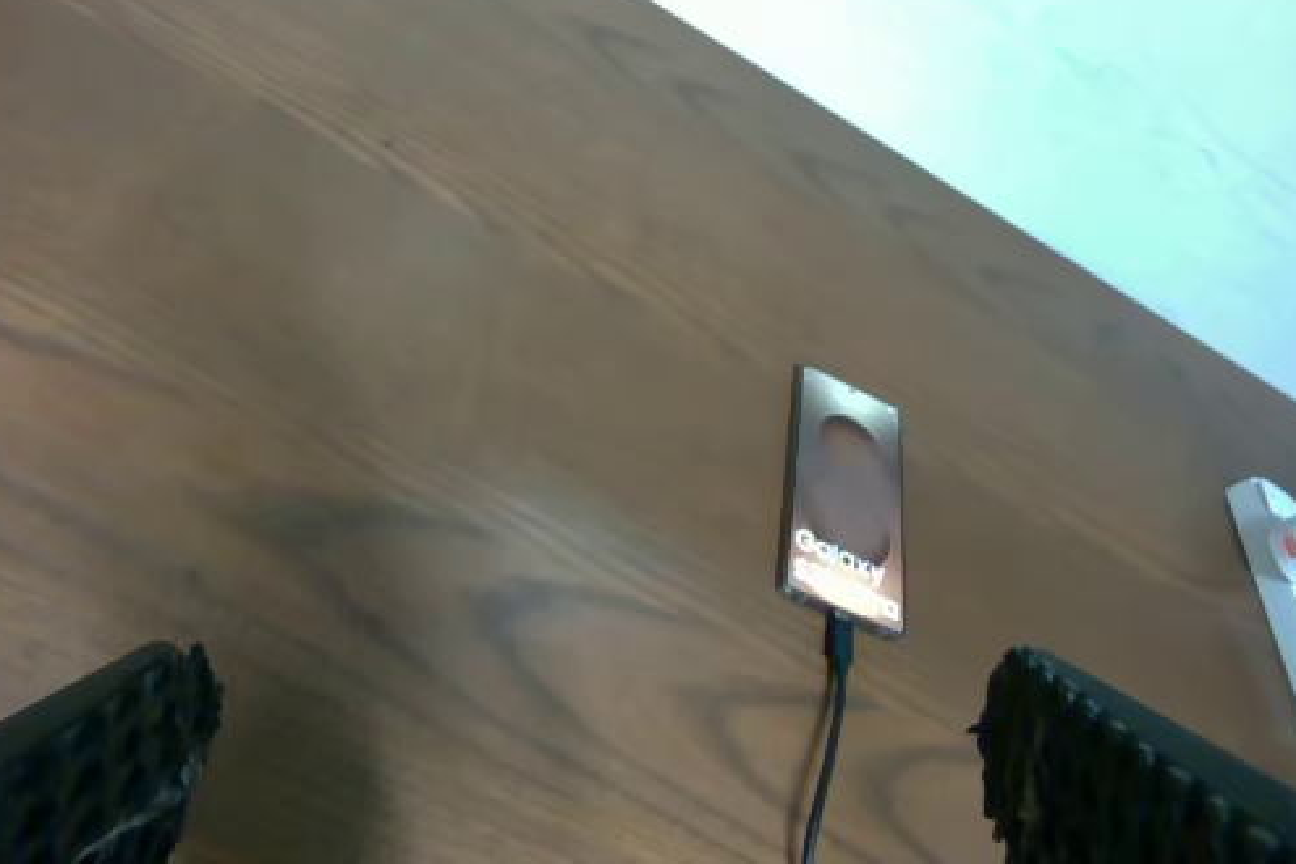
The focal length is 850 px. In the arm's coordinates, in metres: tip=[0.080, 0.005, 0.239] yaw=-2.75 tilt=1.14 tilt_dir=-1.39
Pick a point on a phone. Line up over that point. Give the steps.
Phone: at (841, 514)
Going straight down, the gripper lands: below the picture
Error right in the picture ≈ 0.270 m
Error up in the picture ≈ 0.208 m
Picture right, in the arm's axes = (cos(yaw), sin(yaw)) = (cos(-2.75), sin(-2.75)) = (-0.924, -0.382)
Picture up, in the arm's axes = (-sin(yaw), cos(yaw)) = (0.382, -0.924)
Move = error right × picture right + error up × picture up = 0.270 × (-0.924, -0.382) + 0.208 × (0.382, -0.924) = (-0.170, -0.295) m
Target = tip + move = (0.080, 0.005) + (-0.170, -0.295) = (-0.090, -0.290) m
Distance to move = √((-0.170)² + (-0.295)²) = 0.340 m
Lined up to begin with (within 0.02 m)? 0.340 ≥ 0.02, so no
